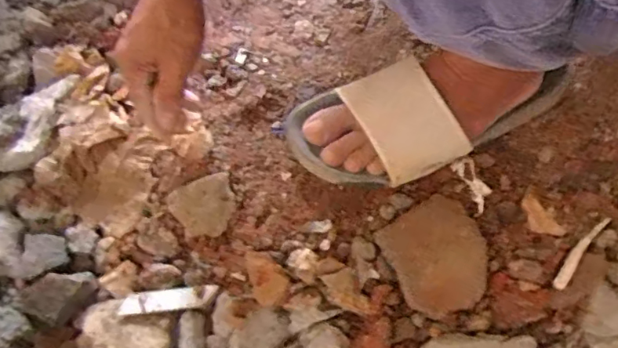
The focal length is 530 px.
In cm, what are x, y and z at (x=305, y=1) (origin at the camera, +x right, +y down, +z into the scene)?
(-0.4, -18.9, 57.5)

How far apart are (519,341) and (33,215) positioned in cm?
46.2

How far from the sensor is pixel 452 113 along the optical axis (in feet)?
1.457

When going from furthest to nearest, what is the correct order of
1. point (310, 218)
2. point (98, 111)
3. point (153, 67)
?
point (98, 111) → point (310, 218) → point (153, 67)

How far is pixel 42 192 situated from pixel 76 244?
0.064 metres

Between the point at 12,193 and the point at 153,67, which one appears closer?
the point at 153,67

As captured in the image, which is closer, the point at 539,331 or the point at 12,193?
the point at 539,331

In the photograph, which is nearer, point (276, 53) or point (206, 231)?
point (206, 231)

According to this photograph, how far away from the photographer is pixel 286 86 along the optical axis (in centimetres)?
52.8

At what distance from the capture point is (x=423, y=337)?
0.439 meters

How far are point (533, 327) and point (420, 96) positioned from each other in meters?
0.220

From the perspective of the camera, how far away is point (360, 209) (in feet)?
1.546

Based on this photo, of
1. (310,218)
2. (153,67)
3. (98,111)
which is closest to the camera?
(153,67)

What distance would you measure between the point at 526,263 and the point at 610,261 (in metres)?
0.083

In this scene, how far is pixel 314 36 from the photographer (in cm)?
55.4

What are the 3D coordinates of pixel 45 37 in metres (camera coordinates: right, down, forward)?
(-0.286, -0.149, 0.570)

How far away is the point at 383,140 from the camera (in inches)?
17.63

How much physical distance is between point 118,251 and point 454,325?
0.310 meters

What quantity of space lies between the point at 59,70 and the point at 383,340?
42.4 cm

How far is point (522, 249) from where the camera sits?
1.473ft

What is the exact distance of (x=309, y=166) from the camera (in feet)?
1.502

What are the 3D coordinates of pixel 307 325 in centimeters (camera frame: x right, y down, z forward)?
(-0.2, 13.2, 45.8)

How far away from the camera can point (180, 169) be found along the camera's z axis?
50.0 cm
